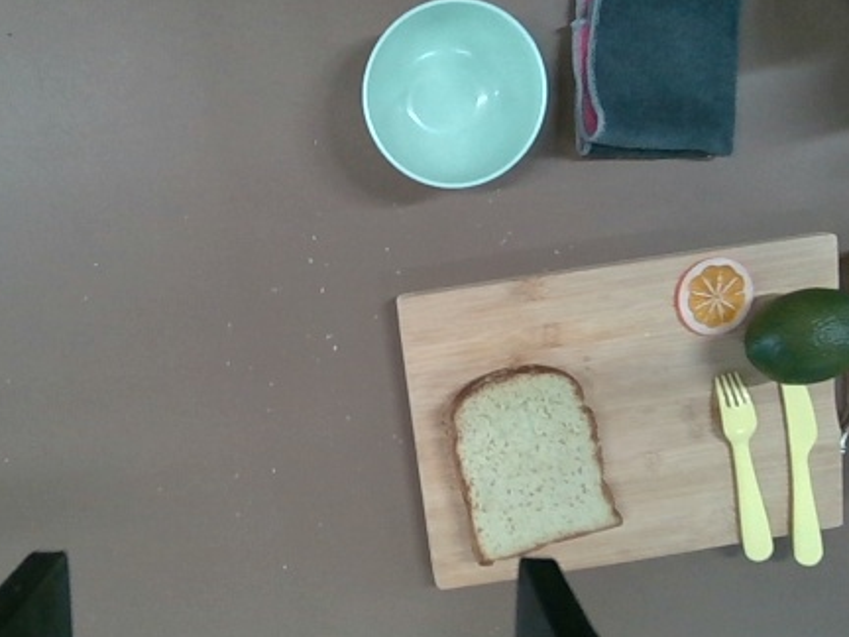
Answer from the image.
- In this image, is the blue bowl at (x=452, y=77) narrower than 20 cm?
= yep
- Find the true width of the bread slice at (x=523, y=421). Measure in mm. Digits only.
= 105
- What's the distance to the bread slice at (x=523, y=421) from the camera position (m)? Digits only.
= 0.556
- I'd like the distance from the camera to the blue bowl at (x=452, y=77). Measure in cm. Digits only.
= 52.3
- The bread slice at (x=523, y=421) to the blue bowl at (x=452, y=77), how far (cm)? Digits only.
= 25.1
